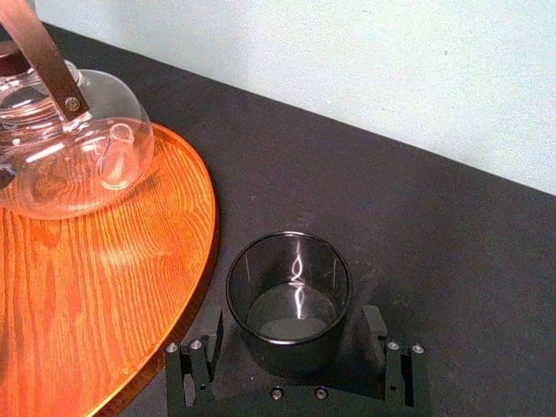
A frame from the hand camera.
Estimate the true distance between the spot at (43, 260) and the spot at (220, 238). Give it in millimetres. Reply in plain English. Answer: Estimated: 142 mm.
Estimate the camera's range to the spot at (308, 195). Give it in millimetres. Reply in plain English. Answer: It's 300 mm away.
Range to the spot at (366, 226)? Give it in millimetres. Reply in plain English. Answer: 274 mm, roughly.
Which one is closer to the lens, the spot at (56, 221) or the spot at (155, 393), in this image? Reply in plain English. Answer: Closer: the spot at (155, 393)
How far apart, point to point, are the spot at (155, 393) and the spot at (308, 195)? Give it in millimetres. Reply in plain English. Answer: Straight line: 186 mm.
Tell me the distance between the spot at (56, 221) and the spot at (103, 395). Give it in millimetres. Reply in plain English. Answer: roughly 165 mm
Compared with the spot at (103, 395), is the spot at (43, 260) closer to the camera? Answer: nope
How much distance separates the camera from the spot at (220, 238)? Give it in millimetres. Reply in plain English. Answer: Roughly 276 mm.
